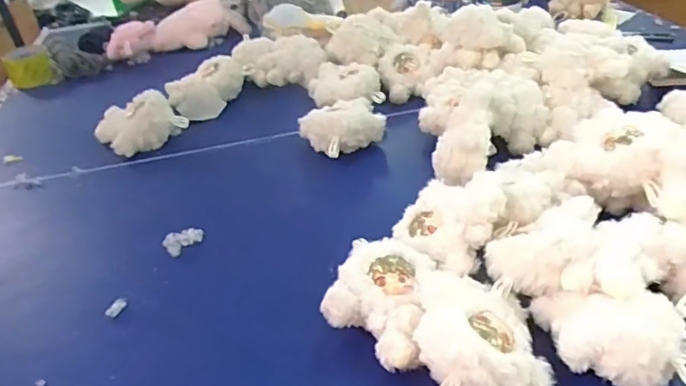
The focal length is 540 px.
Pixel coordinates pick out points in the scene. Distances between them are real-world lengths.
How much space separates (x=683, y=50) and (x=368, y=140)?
0.630 meters

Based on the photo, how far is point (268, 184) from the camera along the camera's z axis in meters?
0.809

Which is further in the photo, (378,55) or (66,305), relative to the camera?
(378,55)

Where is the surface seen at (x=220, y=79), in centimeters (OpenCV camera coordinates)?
(-20.9, -19.4, 92.2)

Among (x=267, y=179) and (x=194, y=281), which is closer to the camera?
(x=194, y=281)

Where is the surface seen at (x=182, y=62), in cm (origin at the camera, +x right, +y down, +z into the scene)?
(-35.4, -28.8, 119.0)

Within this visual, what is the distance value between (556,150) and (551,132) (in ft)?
0.398

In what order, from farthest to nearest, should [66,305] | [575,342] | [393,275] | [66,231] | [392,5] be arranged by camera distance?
[392,5] → [66,231] → [66,305] → [393,275] → [575,342]

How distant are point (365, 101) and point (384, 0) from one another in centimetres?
55.5

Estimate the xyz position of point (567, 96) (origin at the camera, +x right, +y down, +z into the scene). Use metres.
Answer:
(0.317, -0.137, 0.764)

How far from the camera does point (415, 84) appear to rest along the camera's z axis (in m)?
0.913

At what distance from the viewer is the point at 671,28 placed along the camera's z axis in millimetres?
1066

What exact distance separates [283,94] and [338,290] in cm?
57.4

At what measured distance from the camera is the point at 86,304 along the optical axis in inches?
22.98

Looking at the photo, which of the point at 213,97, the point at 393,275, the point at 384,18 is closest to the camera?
the point at 393,275

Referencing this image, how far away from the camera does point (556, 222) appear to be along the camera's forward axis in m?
0.545

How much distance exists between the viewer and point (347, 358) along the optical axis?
534 millimetres

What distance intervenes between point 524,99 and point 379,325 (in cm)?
41.6

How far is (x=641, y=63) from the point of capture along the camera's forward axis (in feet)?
2.699

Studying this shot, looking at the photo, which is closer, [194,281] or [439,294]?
[439,294]

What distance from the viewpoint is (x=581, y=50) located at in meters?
0.783

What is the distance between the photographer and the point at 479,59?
86.1cm

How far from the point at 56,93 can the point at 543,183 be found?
91.9 centimetres
